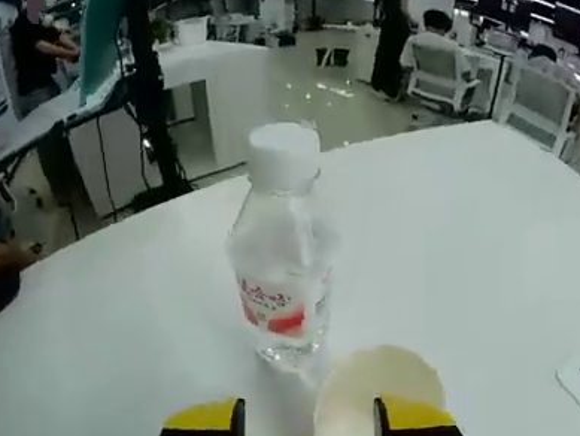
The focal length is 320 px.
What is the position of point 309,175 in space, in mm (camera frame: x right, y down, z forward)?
(8, -19, 139)

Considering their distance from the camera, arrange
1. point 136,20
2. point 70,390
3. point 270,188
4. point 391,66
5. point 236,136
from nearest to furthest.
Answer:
point 270,188
point 70,390
point 136,20
point 236,136
point 391,66

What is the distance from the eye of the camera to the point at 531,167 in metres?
0.504

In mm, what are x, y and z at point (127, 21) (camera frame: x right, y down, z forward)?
(-301, -378, 446)

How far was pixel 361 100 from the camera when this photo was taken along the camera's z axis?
10.116 feet

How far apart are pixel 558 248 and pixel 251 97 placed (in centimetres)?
172.3

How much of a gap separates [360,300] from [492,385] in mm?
143

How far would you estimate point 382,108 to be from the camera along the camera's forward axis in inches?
115.04

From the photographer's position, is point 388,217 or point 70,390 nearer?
point 70,390

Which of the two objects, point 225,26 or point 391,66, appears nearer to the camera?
point 391,66

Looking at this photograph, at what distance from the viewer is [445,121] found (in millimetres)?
2449

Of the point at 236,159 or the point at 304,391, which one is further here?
the point at 236,159

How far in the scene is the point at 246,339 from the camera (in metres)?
0.244

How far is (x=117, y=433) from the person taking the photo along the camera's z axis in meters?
0.173

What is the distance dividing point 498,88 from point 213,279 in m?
3.350

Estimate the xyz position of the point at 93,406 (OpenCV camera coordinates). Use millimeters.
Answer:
(-168, 147, 188)

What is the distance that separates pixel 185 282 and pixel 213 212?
0.373 ft

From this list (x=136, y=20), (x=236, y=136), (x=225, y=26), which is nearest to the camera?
(x=136, y=20)

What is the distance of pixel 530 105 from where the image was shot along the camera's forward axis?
60.61 inches

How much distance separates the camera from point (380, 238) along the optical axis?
337 millimetres

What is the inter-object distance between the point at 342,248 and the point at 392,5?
320.9cm

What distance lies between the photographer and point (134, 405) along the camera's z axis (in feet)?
0.636

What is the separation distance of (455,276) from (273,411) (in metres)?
0.221
